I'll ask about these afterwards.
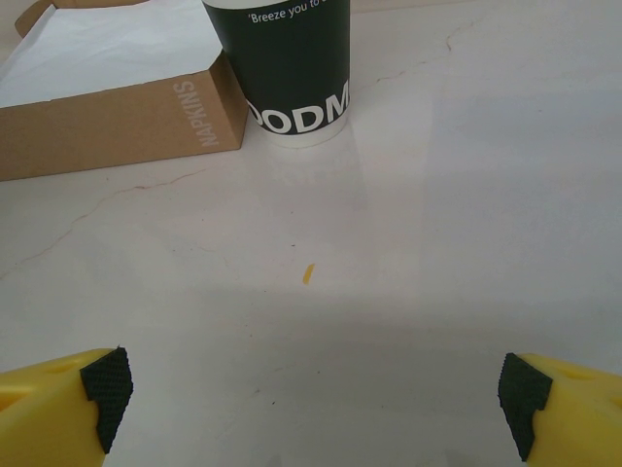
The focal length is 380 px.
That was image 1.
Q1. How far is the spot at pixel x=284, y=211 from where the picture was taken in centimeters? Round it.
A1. 22 centimeters.

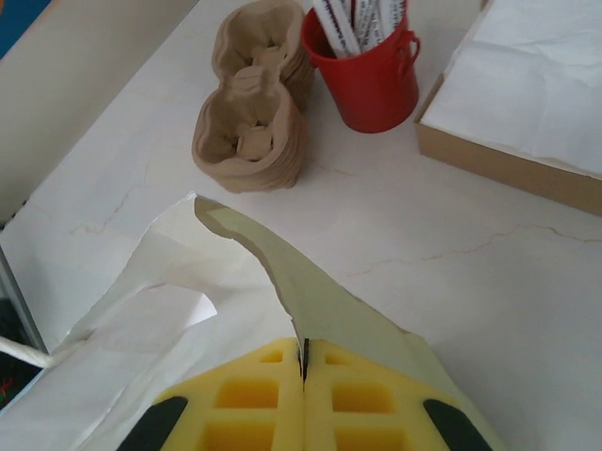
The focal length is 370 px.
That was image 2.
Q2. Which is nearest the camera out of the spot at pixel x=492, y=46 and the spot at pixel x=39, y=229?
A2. The spot at pixel x=492, y=46.

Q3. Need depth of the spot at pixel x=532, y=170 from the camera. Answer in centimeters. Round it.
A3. 30 centimeters.

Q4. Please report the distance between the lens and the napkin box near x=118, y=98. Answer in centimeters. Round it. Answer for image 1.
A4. 23 centimeters.

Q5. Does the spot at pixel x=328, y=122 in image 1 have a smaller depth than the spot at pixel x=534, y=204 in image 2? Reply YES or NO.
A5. YES.

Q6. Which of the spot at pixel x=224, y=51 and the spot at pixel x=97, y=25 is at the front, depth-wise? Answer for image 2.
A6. The spot at pixel x=224, y=51.

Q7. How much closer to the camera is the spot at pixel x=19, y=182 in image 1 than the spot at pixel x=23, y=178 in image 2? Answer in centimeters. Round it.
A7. 40 centimeters.

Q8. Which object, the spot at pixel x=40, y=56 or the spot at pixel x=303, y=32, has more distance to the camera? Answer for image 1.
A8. The spot at pixel x=40, y=56.

